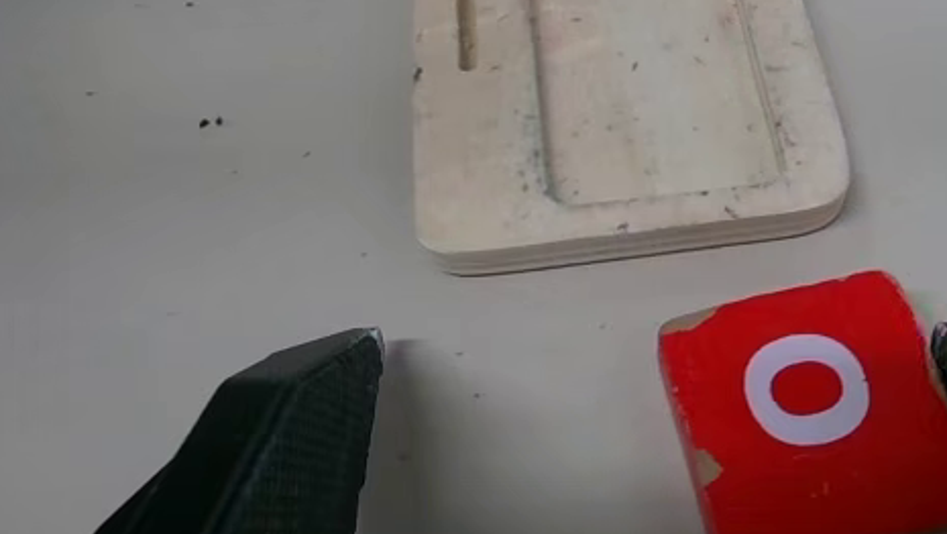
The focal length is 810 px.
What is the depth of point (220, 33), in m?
0.136
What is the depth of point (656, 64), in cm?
12.5
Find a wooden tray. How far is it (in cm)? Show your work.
Pixel: (624, 98)
Opposite edges: (416, 27), (809, 27)
Span in the image = 809 - 416 = 393 px
Actual span ≈ 6.1 cm
Depth = focal length * actual span / span in the image = 810 * 6.1 / 393 = 12.6 cm
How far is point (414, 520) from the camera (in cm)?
9.7
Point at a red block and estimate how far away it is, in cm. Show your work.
Pixel: (827, 449)
Opposite edges: (688, 456), (938, 389)
Span in the image = sqrt((938 - 688)^2 + (456 - 389)^2) = 259 px
Actual span ≈ 3.0 cm
Depth = focal length * actual span / span in the image = 810 * 3.0 / 259 = 9.4 cm
